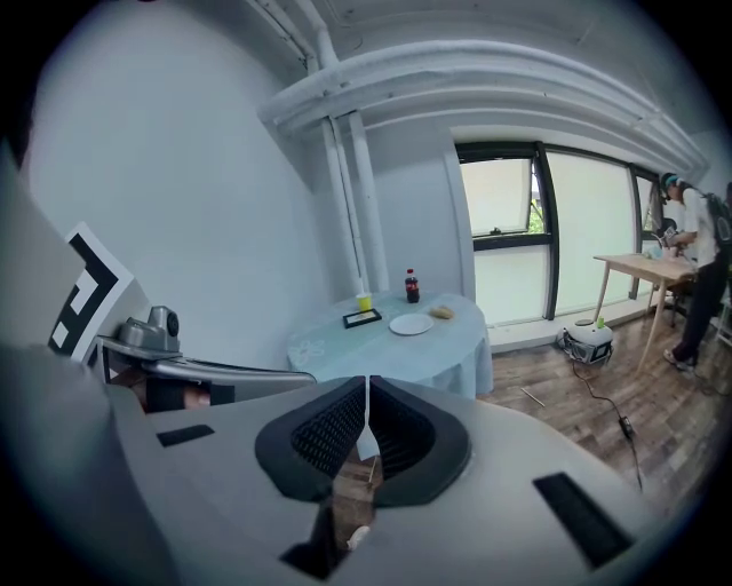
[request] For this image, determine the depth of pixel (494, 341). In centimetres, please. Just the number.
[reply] 124.6
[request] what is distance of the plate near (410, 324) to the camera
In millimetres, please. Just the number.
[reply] 595
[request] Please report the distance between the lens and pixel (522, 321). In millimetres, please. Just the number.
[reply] 1365
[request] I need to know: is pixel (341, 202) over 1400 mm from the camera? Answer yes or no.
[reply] no
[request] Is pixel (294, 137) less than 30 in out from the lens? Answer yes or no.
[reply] no
